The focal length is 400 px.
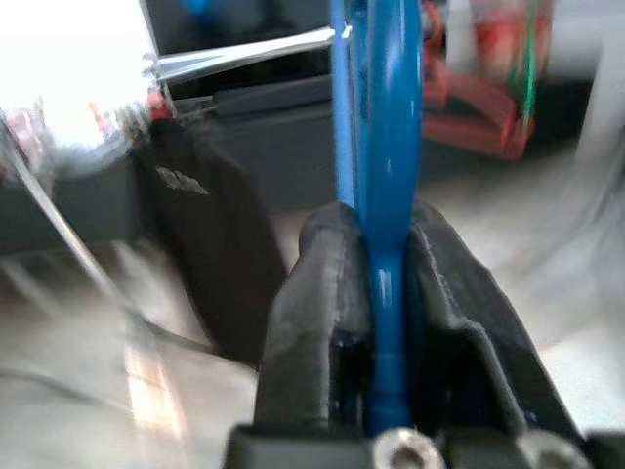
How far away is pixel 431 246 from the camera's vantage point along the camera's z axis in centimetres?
6.9

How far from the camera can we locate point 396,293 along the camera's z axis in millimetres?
70

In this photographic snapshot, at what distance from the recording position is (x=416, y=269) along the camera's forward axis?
0.068 meters

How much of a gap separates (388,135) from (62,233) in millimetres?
880

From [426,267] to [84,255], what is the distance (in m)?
0.893

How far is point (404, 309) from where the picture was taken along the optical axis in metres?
0.070

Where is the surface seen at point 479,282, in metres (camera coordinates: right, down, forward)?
(0.028, 0.009, 0.065)

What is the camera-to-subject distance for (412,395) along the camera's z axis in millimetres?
69

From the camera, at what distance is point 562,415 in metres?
0.061

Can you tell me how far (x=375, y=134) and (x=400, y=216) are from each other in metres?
0.015

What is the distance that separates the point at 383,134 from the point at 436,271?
2.4 cm

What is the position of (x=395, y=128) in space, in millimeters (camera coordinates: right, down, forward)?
(14, -17, 66)

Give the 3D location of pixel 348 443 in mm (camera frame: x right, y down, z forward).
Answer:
(5, 30, 55)

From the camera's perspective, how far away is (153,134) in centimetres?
63.0

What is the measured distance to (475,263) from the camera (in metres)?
0.069

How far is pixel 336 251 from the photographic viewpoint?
0.071 m
